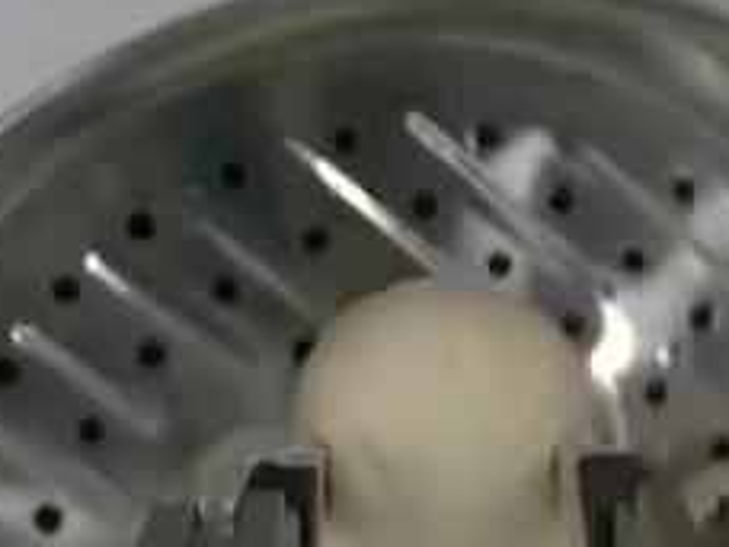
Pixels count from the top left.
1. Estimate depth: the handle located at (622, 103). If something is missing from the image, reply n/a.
n/a
2. Give the pixel coordinates of a perforated tray. If something is missing from the image, reply n/a.
(100, 427)
3. Find a cream baozi. Give the pixel, then the depth in centimeters. If something is missing from the image, reply n/a.
(452, 395), 23 cm
